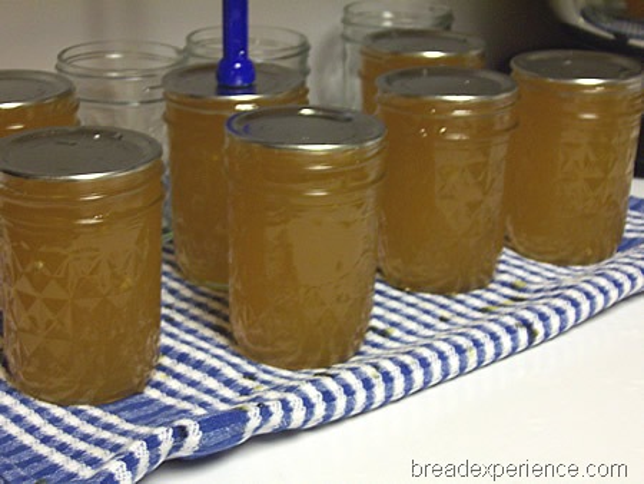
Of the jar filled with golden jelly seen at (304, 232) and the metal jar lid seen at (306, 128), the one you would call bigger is the jar filled with golden jelly.
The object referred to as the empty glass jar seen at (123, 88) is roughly 107 mm long.
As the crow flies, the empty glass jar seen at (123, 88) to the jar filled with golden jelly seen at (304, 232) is 194 mm.
